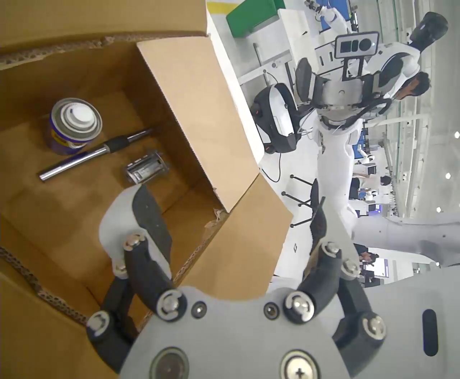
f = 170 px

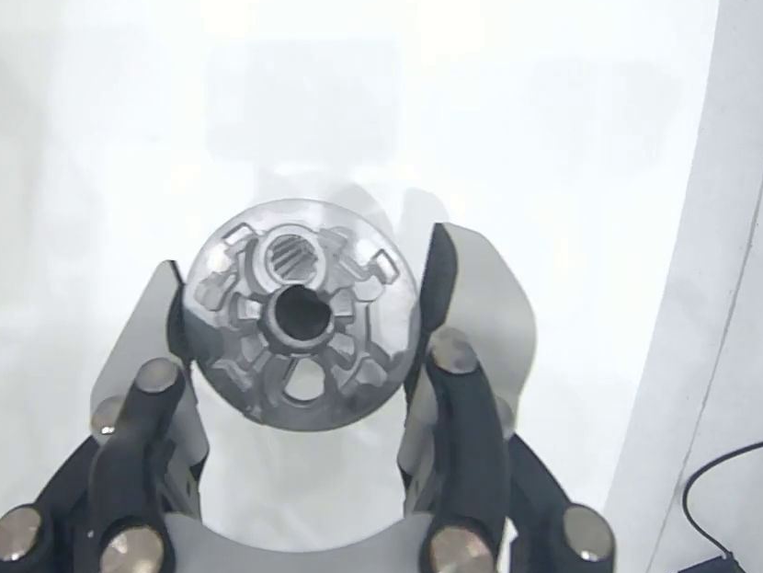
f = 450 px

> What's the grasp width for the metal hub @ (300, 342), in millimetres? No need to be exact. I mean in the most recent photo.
53
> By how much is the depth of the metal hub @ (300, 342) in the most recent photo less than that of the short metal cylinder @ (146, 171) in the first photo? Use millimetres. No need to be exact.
180
